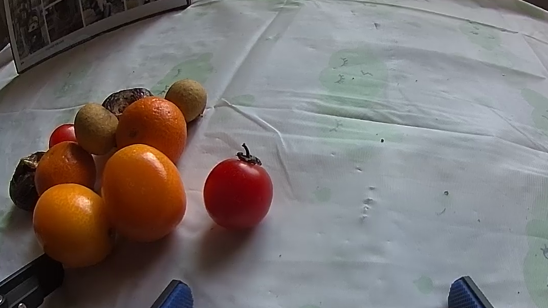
The true width of the tomato at (239, 184) is 1.1 inches.
For the tomato at (239, 184) versus the dark wrinkled fruit at (116, 101), the deeper object is the dark wrinkled fruit.
As the crow flies, the tomato at (239, 184) to the dark wrinkled fruit at (116, 101) is 4.5 inches.
